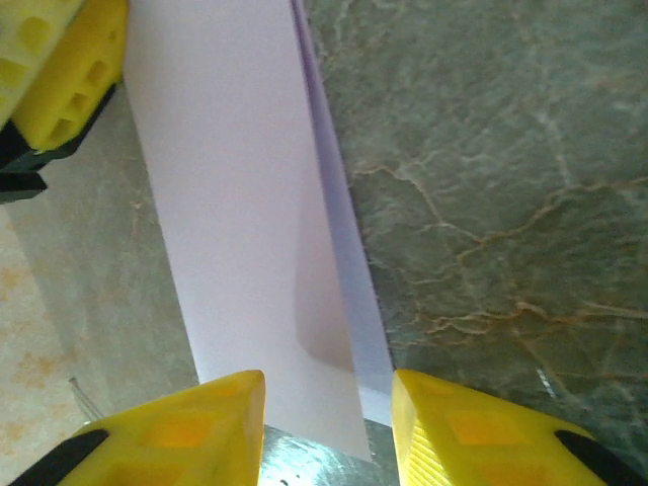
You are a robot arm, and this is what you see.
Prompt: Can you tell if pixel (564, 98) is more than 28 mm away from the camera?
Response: yes

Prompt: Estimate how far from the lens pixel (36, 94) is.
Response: 127 mm

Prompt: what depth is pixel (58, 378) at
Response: 590 mm

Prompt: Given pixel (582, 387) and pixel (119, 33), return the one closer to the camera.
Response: pixel (582, 387)

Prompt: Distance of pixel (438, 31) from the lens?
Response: 65 mm

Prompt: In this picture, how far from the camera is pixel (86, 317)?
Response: 353 mm

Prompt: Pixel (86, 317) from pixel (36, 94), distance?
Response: 283 mm

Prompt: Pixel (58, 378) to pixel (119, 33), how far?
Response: 630 mm

